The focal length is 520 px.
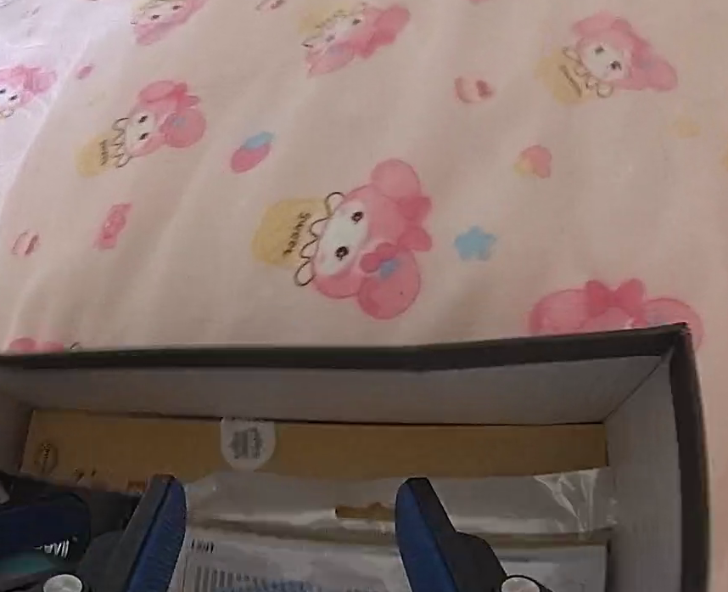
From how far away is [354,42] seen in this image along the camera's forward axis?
32.5 cm

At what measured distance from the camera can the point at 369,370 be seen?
0.450ft

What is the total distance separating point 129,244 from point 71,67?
0.791 ft

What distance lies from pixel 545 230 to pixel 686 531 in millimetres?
158

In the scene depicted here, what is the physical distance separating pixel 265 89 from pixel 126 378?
0.228 metres

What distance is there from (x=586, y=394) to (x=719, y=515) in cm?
9.5

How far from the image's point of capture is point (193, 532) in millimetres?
175

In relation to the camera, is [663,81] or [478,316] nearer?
[478,316]

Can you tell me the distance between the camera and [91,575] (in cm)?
7.0

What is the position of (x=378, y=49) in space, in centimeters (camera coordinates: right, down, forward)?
(1.3, -16.0, 31.5)

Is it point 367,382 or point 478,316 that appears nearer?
point 367,382

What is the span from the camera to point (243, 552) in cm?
17.0

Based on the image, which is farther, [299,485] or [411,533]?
[299,485]

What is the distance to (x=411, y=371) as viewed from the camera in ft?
0.449

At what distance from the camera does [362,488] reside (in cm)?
18.4

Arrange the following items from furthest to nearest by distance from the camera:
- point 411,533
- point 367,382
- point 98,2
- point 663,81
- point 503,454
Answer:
point 98,2 > point 663,81 > point 503,454 > point 367,382 > point 411,533

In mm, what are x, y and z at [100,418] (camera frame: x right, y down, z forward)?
(-124, 57, 221)

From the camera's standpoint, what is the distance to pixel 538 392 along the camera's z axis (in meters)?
0.154

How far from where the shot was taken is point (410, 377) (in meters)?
0.140

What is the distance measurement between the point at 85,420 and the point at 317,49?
27.3cm

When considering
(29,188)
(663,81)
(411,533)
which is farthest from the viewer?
(29,188)

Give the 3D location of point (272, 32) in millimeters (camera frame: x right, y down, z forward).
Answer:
(-61, -197, 351)

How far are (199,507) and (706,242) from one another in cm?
25.7
